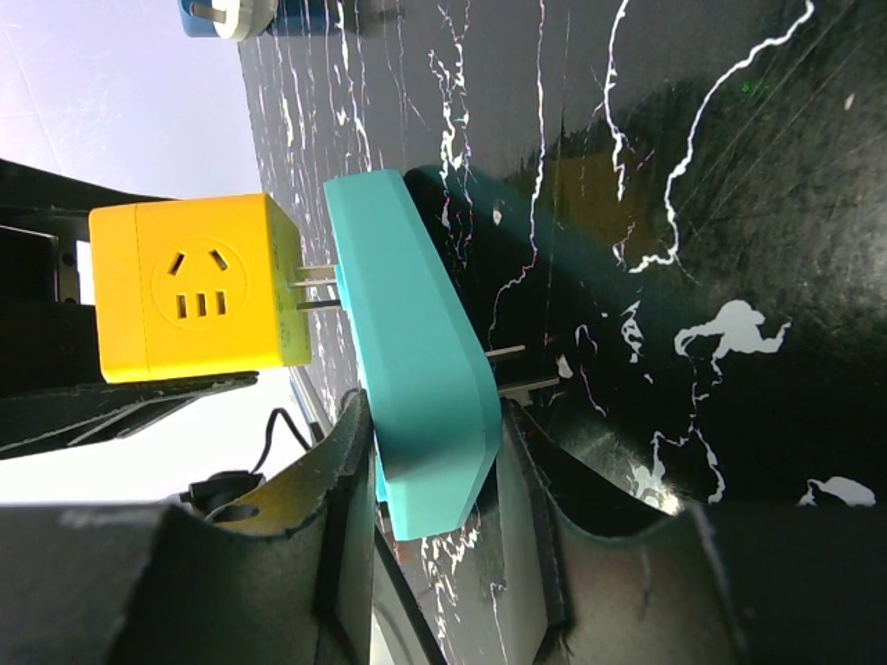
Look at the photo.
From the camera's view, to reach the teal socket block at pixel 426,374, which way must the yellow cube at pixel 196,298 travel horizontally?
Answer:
right
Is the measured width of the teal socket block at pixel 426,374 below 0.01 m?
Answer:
no
